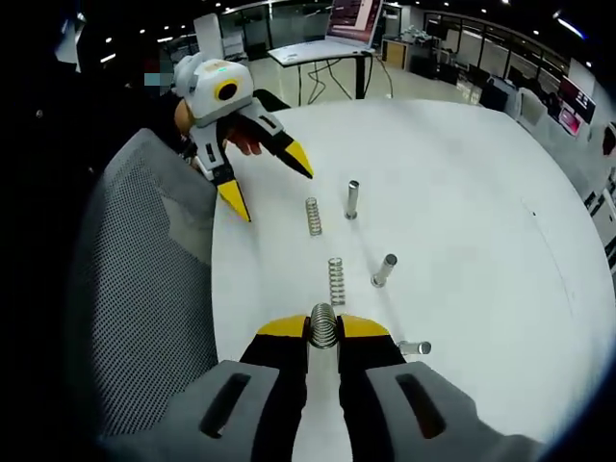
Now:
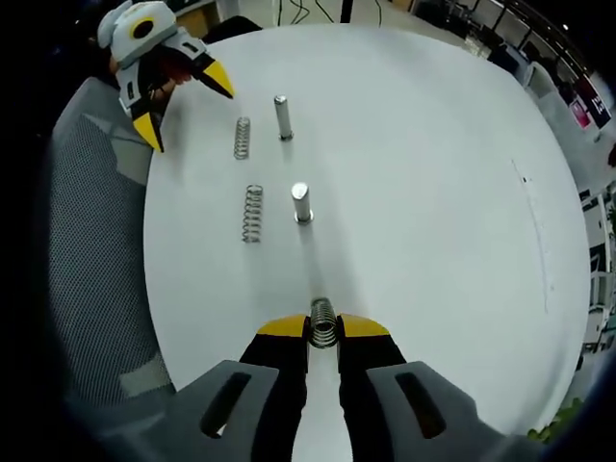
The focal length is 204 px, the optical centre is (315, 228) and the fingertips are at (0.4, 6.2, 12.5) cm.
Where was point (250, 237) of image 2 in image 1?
[338, 301]
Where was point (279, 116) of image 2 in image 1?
[350, 198]
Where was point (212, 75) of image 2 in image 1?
[293, 154]
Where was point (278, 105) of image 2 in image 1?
[351, 189]
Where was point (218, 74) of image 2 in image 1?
[298, 154]
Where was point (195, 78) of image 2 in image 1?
[271, 153]
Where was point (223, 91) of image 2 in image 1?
[303, 171]
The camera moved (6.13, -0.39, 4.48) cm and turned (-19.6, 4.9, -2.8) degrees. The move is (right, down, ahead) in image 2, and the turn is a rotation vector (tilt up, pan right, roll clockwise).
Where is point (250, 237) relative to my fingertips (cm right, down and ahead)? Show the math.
Same point in image 1: (338, 301)
Lens distortion: small
Without the rotation = (338, 301) rotated by (19.6, -4.9, 2.8) degrees = (318, 229)
Disparity in x = 318 − 250 = 68 px
Pixels from centre = 318 − 315 = 3 px
Depth = (focal length × move right − pixels from centre × move ahead) ÷ disparity = (204 × 6.13 − 3 × 4.48) ÷ 68 = (1250.52 − 13.44) ÷ 68 = 1237.08 ÷ 68 = 18.2 cm
Right of the camera ≈ -6.0 cm
Down from the camera ≈ 0.8 cm
From the fingertips = (right, down, depth) − fingertips = (-6.0, 0.8, 18.2) − (0.4, 6.2, 12.5) = (-6.4, -5.4, 5.7) cm
Is that point where the fingertips would close? no
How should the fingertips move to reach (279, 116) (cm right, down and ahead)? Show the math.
Same point in image 1: (350, 198)
Lens distortion: too large to triangulate
Depth ≈ 17.1 cm
Right of the camera ≈ -3.4 cm
Down from the camera ≈ -10.6 cm
From the fingertips = (right, down, depth) − fingertips = (-3.4, -10.6, 17.1) − (0.4, 6.2, 12.5) = (-3.8, -16.8, 4.6) cm
Is that point where the fingertips would close? no
